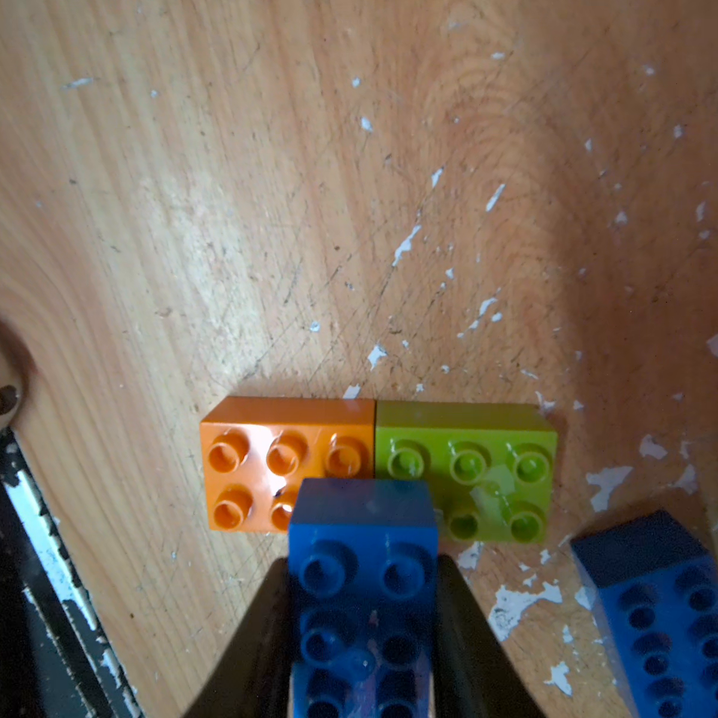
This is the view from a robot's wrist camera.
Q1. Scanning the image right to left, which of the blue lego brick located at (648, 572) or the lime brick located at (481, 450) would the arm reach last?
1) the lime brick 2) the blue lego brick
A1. 1)

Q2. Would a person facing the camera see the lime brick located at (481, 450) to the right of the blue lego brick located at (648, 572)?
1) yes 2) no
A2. 1)

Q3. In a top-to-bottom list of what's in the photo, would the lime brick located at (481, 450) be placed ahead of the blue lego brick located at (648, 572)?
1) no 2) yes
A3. 2)

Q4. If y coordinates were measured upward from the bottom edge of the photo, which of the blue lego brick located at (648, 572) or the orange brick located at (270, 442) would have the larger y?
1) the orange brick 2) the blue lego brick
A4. 1)

